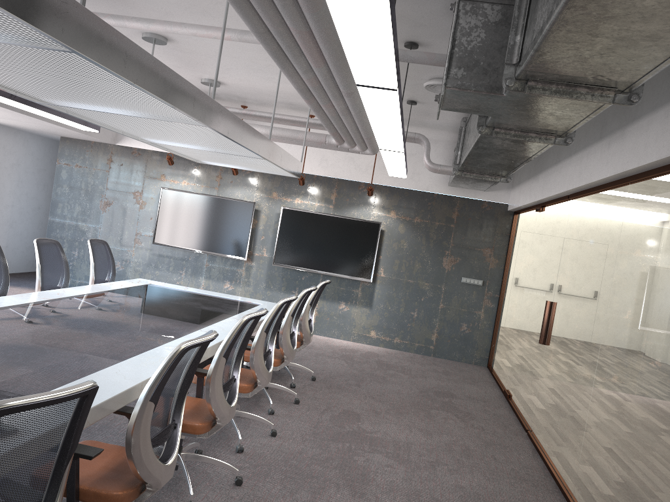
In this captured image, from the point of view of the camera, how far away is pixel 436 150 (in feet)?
29.6

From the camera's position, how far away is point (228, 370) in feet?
12.4

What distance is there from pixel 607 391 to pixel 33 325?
3949 millimetres

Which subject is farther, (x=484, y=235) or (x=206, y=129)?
(x=484, y=235)

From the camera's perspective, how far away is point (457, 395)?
6.96m

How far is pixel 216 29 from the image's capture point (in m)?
4.71

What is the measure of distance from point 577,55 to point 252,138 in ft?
10.1

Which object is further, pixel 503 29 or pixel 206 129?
pixel 206 129

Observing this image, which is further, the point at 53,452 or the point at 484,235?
the point at 484,235

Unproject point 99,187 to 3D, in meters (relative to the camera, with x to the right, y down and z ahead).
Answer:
(-3.98, -1.06, 9.79)

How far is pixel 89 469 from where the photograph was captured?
105 inches

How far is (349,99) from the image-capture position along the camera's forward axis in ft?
15.7

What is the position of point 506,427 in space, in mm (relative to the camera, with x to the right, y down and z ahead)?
(1755, 1815, 5952)

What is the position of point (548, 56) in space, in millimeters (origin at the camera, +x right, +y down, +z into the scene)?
(989, -901, 2687)

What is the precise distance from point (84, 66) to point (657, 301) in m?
3.40

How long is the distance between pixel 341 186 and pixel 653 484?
6.75m

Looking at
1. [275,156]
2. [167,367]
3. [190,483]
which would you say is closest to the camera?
[167,367]

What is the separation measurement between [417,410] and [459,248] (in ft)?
11.8

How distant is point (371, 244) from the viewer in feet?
29.7

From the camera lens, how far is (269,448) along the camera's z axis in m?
4.42

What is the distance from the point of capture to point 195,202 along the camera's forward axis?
944 centimetres

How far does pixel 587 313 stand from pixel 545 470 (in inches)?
55.2

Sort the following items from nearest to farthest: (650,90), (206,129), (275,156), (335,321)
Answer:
1. (650,90)
2. (206,129)
3. (275,156)
4. (335,321)
